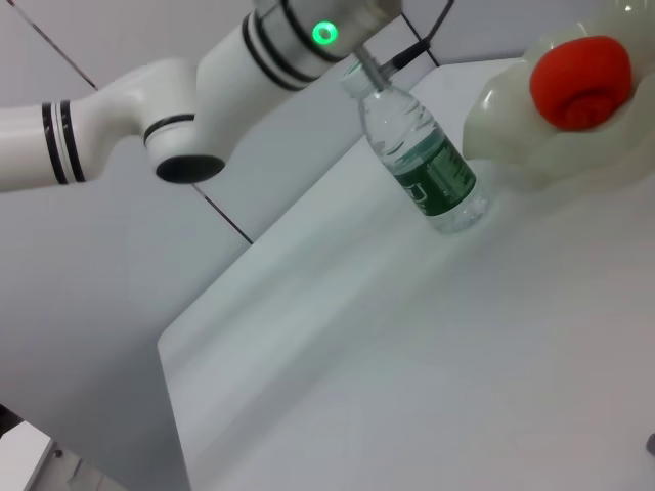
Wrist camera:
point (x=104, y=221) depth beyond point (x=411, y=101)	329 millimetres
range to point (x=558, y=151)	508 millimetres
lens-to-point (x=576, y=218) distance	487 millimetres
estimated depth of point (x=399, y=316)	547 millimetres
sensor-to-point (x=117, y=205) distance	869 millimetres
